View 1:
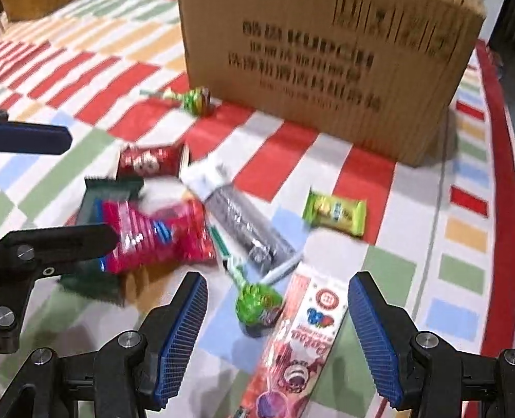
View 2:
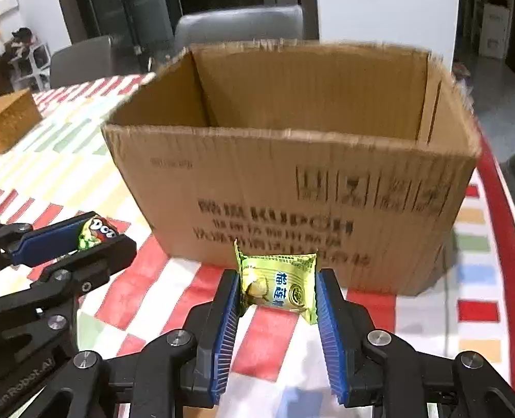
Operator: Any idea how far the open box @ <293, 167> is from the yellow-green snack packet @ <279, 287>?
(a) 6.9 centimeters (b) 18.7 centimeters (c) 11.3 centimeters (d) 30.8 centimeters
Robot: (a)
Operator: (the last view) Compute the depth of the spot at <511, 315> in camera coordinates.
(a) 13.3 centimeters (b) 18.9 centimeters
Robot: (b)
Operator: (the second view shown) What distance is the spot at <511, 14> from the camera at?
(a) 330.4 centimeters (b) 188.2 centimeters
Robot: (b)
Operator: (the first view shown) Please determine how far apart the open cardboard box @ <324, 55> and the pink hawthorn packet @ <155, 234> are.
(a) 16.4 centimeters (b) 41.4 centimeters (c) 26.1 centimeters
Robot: (a)
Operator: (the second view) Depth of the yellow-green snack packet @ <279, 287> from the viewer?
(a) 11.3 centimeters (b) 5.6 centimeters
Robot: (a)
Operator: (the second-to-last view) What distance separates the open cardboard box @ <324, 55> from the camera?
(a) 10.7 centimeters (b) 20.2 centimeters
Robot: (b)
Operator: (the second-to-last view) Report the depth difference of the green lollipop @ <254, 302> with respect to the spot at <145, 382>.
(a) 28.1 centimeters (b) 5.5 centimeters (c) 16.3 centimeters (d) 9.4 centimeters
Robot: (d)
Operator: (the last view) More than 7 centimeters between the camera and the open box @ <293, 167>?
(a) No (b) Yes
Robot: (b)
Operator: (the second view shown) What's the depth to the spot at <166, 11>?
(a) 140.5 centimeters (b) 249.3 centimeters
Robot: (a)
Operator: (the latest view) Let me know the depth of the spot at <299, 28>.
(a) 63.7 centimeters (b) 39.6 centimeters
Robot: (a)
